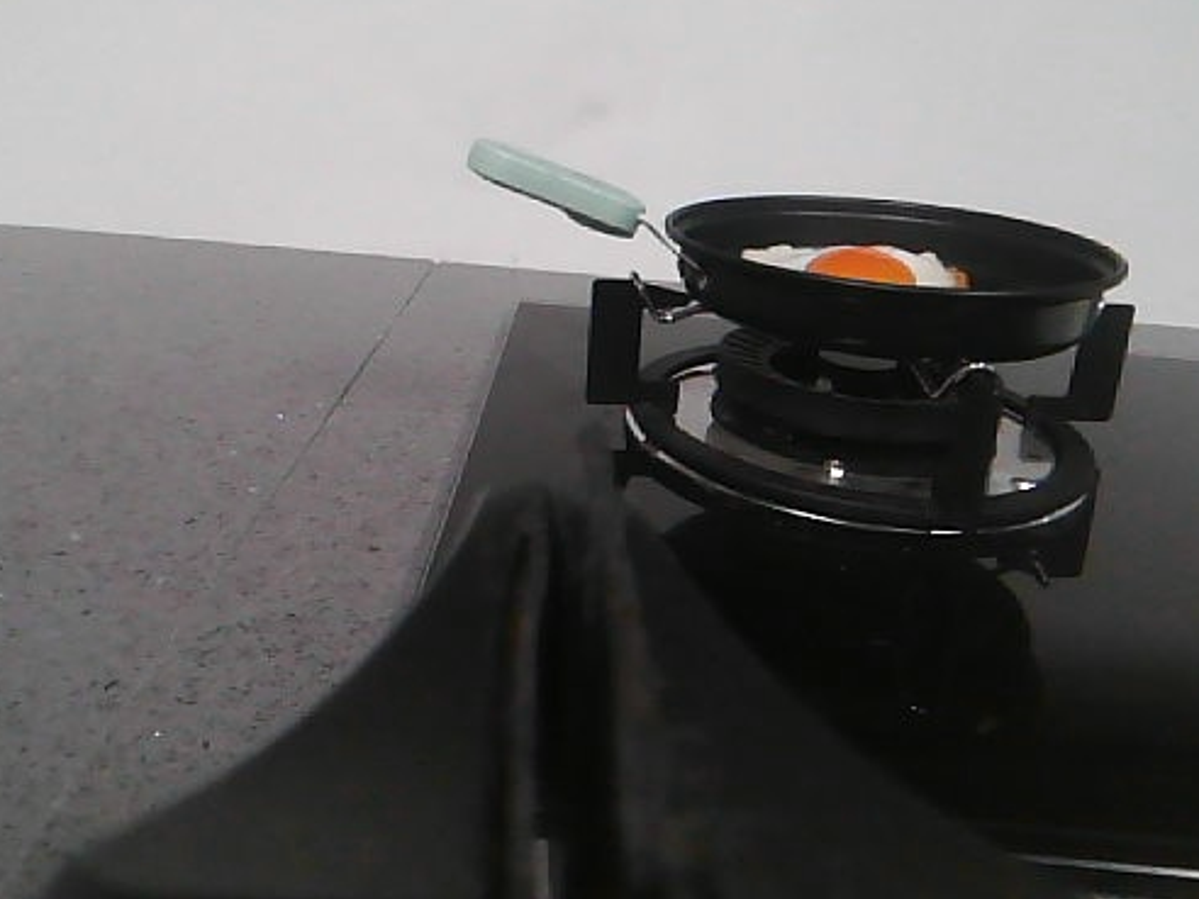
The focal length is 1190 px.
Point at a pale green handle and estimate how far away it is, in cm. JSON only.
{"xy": [551, 186], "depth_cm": 40.4}
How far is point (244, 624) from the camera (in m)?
0.322
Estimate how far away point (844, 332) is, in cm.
38.2
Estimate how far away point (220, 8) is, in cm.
71.1
